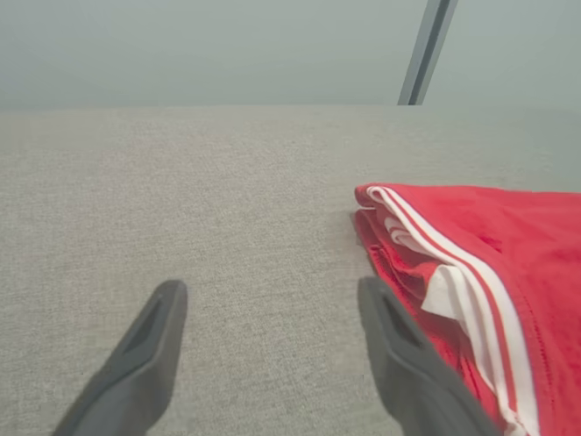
<question>When you look at this photo, can you tell me which of the two, point column 84, row 3 or point column 570, row 24, is positioned farther away from the camera that took it?</question>
<answer>Point column 570, row 24.</answer>
<question>So how far away from us is point column 542, row 214 in this picture? Give it in mm.</question>
<answer>269 mm.</answer>
<question>How far is point column 524, row 318 from where the picture was taken? Give it in mm.</question>
<answer>198 mm.</answer>
